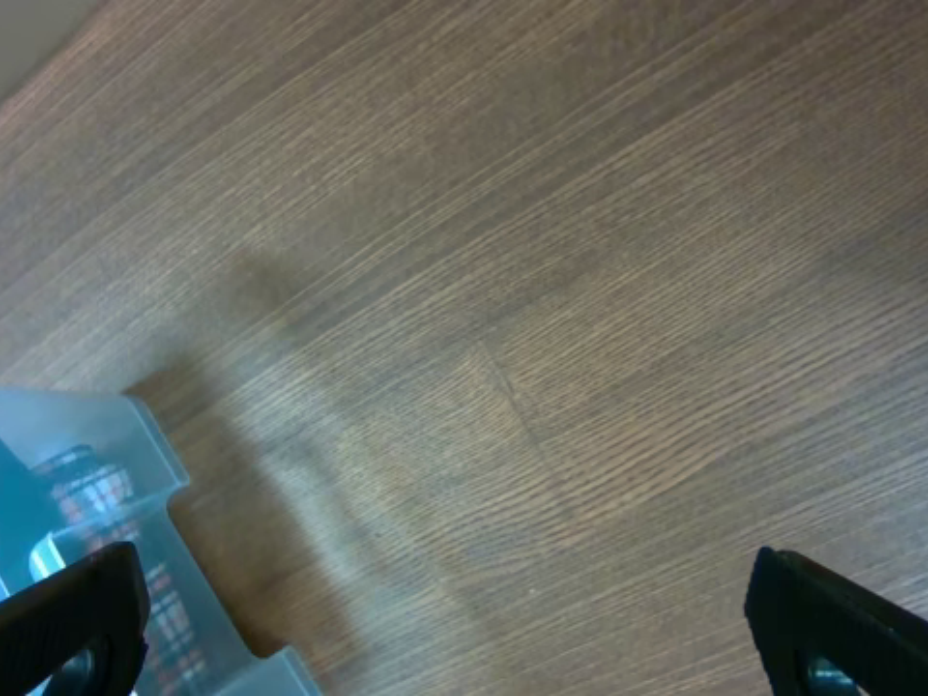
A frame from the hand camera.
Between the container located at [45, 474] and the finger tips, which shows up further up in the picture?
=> The container located at [45, 474] is further up in the picture.
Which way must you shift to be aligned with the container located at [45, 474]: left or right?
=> The answer is left.
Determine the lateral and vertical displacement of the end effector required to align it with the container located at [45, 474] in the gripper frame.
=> It's 0.196 metres to the left and 0.105 metres down.
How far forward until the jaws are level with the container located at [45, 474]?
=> 0.167 metres from the fingertips.
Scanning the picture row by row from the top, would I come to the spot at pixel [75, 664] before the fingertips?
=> No.
